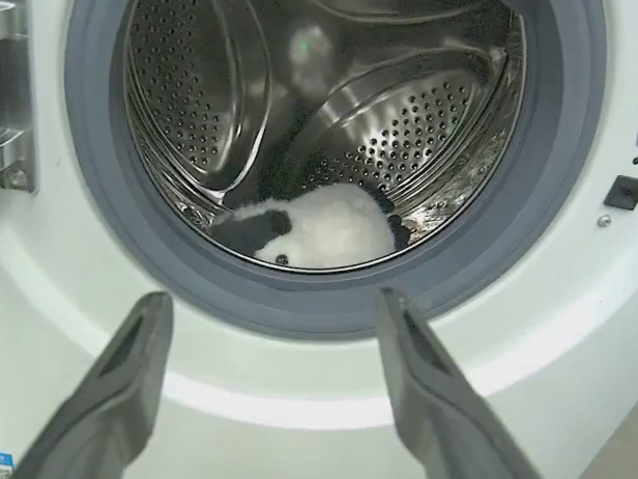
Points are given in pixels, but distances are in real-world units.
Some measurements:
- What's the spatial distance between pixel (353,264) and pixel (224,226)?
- roughly 128 mm
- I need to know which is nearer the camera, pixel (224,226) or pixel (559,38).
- pixel (559,38)
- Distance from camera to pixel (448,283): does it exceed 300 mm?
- yes
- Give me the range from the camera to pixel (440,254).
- roughly 435 mm
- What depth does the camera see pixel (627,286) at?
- roughly 391 mm
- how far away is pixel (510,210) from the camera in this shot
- roughly 393 mm
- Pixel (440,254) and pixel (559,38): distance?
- roughly 174 mm
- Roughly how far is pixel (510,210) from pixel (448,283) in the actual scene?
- roughly 69 mm
